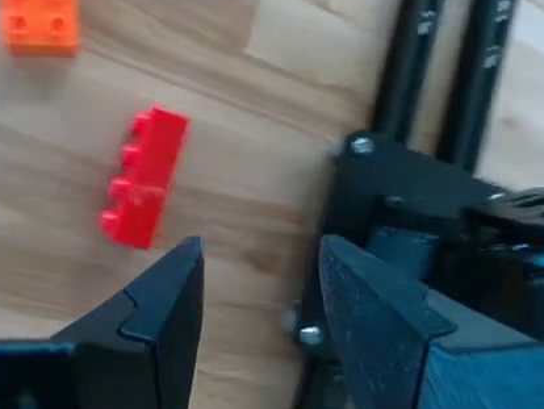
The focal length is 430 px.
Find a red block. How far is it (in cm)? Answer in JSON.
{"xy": [153, 150], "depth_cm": 19.7}
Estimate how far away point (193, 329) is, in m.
0.088
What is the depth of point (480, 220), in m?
0.156
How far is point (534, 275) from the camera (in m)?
0.118
